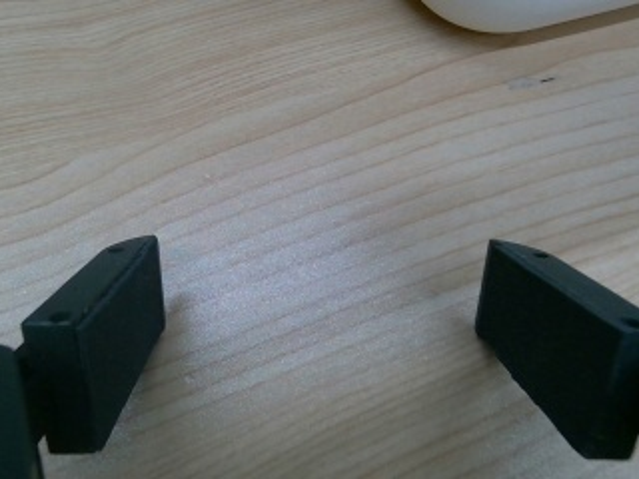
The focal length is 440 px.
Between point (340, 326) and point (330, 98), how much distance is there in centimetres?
7.6

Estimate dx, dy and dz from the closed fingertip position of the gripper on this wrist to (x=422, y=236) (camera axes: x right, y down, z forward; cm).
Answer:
(2.9, -0.8, 1.0)

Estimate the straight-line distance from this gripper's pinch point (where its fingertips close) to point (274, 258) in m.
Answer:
0.01

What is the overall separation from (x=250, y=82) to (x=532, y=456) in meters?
0.13

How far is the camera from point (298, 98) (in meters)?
0.14

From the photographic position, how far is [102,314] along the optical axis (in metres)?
0.06

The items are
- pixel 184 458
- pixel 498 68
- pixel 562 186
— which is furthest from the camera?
pixel 498 68

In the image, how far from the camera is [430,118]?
0.472 ft

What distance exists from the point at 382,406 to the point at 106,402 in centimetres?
6.4

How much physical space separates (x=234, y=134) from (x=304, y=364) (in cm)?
7.3

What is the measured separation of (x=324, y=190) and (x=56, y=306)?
82 millimetres

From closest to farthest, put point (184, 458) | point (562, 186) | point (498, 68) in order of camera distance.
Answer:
point (184, 458)
point (562, 186)
point (498, 68)

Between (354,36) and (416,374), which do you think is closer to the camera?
(416,374)

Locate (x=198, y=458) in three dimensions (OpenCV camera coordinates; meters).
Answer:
(-0.027, 0.049, 0.095)

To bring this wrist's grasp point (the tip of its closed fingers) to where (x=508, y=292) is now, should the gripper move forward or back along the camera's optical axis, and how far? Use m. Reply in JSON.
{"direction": "back", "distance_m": 0.026}

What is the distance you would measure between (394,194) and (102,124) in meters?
0.09

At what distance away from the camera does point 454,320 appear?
115 mm

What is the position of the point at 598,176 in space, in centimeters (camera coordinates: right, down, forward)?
(8.4, -1.9, 13.9)

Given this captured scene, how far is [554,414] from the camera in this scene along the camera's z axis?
7.8 centimetres

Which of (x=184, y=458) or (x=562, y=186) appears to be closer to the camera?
(x=184, y=458)

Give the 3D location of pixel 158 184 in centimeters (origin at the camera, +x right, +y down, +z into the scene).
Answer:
(-4.7, -1.6, 12.4)

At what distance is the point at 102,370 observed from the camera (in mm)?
64

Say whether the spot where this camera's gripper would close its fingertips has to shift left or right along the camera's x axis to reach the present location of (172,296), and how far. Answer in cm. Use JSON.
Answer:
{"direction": "left", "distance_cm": 3.7}

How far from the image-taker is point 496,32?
165 millimetres

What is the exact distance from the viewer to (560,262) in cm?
8.6

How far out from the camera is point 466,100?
0.15 metres
